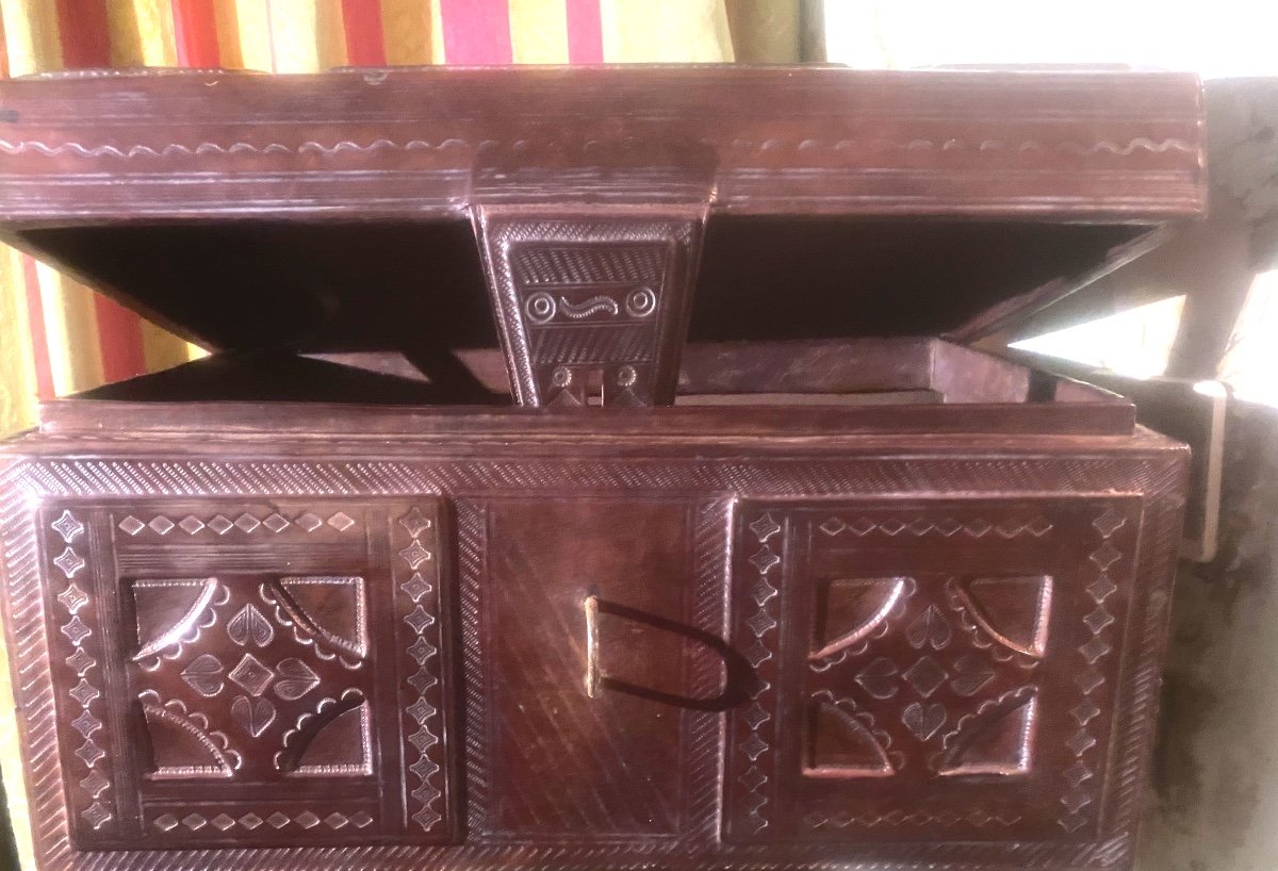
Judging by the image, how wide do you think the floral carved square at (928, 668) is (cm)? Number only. 21.7
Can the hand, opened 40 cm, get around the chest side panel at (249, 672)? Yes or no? yes
